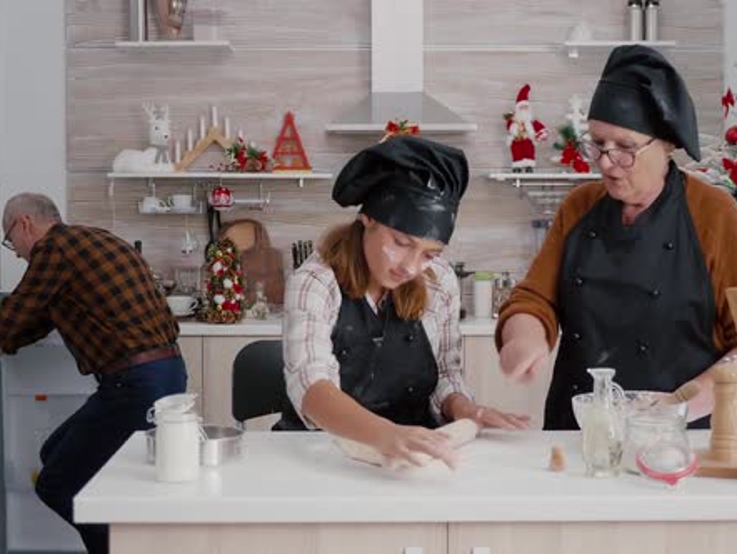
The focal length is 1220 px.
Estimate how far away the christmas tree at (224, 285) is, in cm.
508.6
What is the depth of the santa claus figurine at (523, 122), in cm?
541.4
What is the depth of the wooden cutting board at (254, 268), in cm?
555.5
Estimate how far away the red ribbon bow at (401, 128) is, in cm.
520.3
